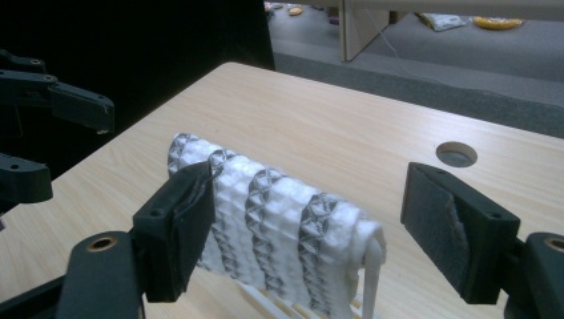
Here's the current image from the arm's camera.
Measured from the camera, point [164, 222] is 6.6 centimeters away.
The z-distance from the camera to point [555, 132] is 115.6 centimeters.
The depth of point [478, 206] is 7.0 centimeters.
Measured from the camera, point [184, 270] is 7.5 centimeters away.
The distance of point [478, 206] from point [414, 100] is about 155.1 centimeters.
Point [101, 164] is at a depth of 51.8 centimeters.
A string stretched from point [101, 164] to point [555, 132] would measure 156.6 centimeters.
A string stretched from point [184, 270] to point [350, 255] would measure 8.1 centimeters.
